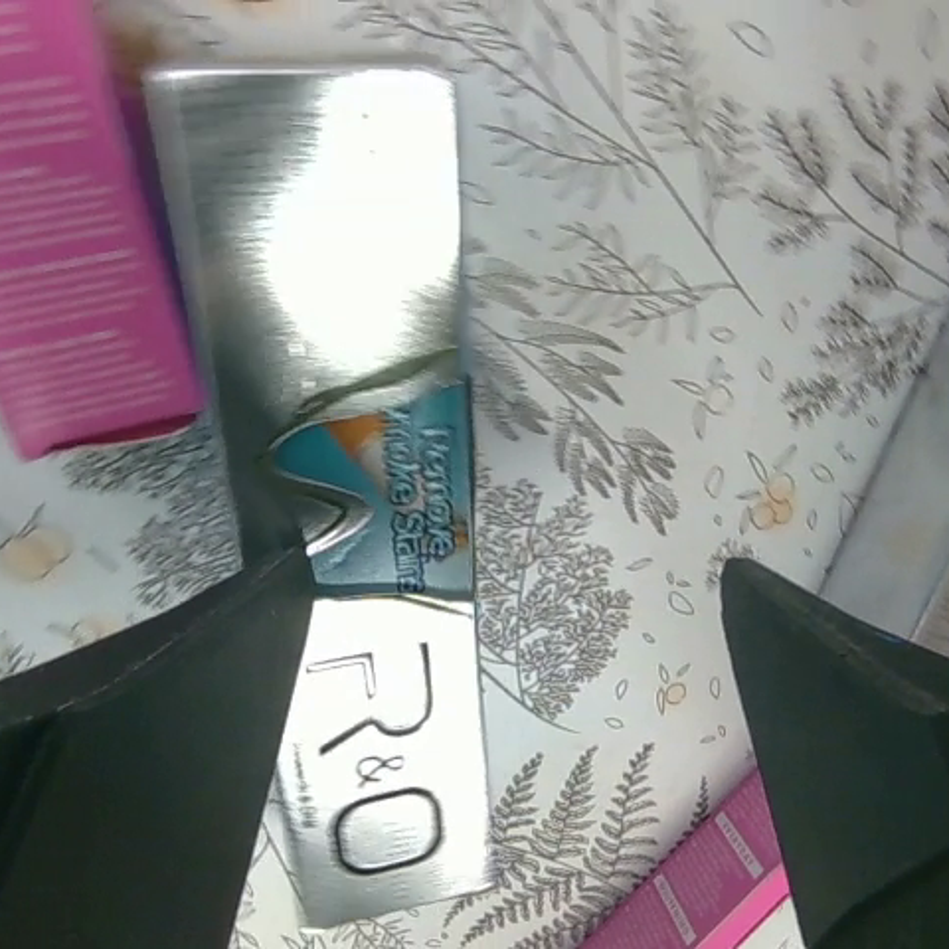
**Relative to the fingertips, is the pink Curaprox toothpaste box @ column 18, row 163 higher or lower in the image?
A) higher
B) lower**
A

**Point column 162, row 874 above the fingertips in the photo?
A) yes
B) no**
B

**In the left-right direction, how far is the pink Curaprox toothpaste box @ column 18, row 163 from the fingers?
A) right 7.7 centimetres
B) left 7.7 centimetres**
B

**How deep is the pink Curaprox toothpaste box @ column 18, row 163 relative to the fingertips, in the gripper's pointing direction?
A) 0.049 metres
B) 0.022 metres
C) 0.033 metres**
C

